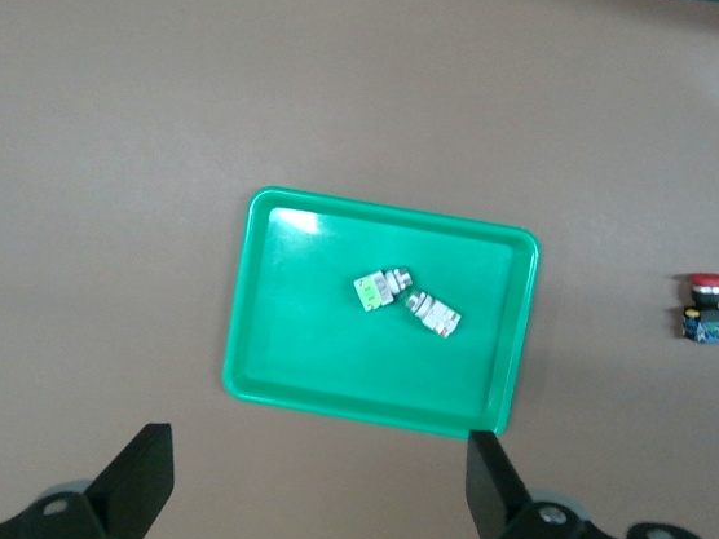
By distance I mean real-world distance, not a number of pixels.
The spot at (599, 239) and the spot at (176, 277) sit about 50.7 cm from each other.
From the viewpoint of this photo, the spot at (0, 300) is 60.1 cm away.
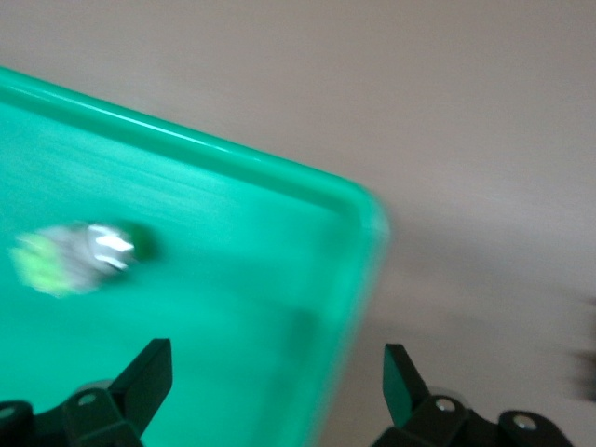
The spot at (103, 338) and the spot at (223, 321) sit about 8.4 cm from each other.
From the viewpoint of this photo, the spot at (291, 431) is 23.6 cm away.
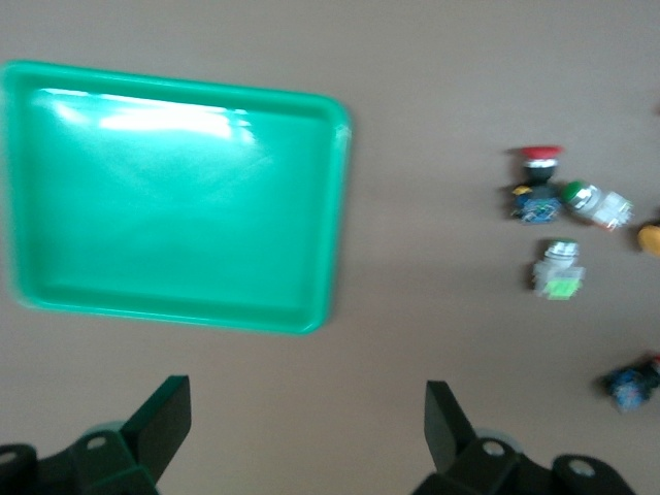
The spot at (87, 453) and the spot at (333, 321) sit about 37.3 cm from each other.
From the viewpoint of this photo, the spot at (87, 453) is 9.9 cm away.
